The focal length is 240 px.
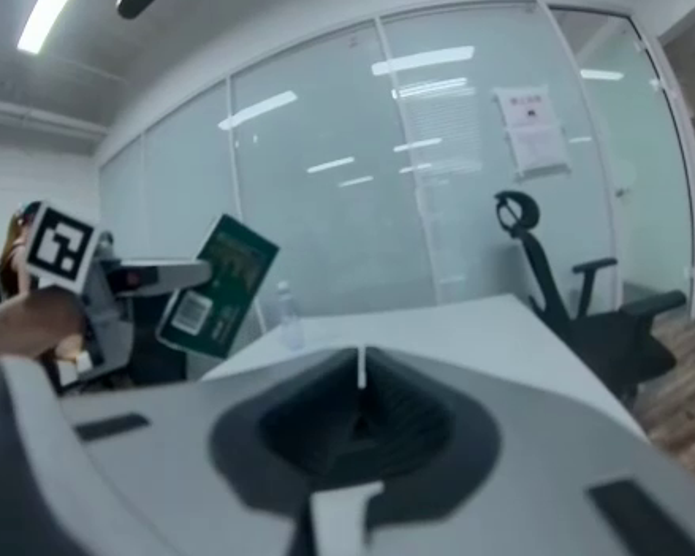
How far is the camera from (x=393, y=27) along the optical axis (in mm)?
910

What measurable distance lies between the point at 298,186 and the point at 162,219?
53.10 inches

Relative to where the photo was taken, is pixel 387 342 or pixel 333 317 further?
pixel 333 317

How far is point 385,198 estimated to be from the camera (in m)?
1.16

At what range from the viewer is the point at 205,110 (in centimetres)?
137.5

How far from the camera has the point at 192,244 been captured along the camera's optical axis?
5.318 feet

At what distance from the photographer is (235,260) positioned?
265 mm

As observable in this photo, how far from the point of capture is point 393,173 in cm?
112.3

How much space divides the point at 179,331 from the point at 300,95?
1472 mm

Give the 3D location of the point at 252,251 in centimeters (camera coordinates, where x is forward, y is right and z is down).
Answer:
(27.7, -11.5, -3.0)

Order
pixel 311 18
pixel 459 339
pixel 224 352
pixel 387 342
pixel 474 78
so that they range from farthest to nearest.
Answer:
1. pixel 311 18
2. pixel 474 78
3. pixel 387 342
4. pixel 459 339
5. pixel 224 352

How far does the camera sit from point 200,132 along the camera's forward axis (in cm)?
142.0

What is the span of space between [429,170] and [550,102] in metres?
0.81

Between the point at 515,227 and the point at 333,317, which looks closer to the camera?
the point at 515,227

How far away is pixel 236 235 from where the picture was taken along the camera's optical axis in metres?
0.26

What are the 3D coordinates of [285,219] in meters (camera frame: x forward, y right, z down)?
(1.346, -0.366, -0.336)

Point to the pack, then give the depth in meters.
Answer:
(216, 285), 0.252 meters

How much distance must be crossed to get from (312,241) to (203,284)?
1105mm
